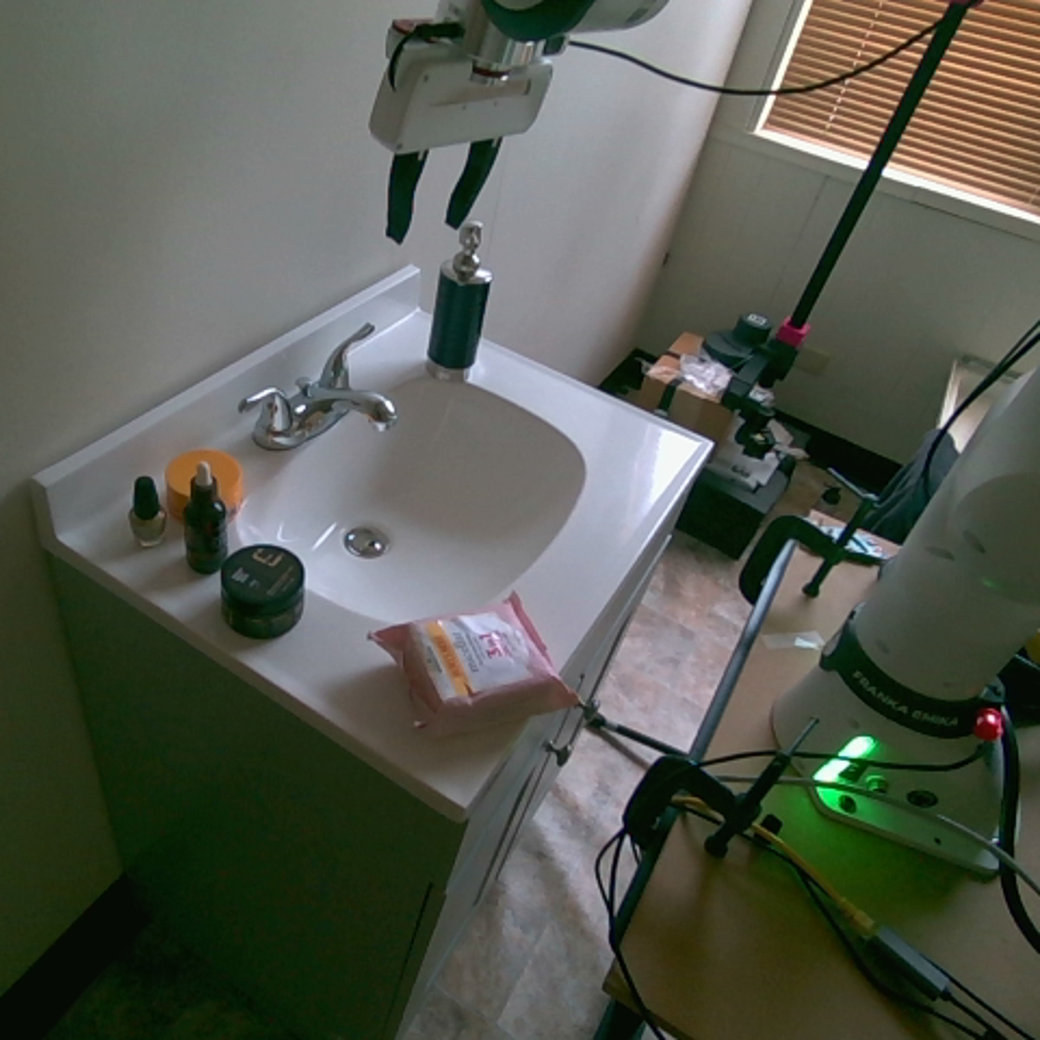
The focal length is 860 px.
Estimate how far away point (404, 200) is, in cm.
78.5
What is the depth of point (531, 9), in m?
0.57
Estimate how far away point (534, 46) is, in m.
0.72
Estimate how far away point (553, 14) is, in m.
0.57
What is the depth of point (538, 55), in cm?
74.0
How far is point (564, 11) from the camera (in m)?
0.56
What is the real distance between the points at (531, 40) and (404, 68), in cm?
12.7
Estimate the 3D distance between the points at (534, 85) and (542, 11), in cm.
23.9
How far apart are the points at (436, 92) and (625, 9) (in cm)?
16.4
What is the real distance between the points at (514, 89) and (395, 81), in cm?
15.1
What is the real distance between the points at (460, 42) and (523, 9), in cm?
13.9
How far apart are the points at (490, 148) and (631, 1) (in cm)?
22.9
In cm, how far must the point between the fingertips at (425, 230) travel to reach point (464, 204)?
4.8
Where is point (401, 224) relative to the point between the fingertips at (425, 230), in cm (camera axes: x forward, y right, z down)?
-4.8, -2.3, 1.0
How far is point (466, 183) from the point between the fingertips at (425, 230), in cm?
6.1
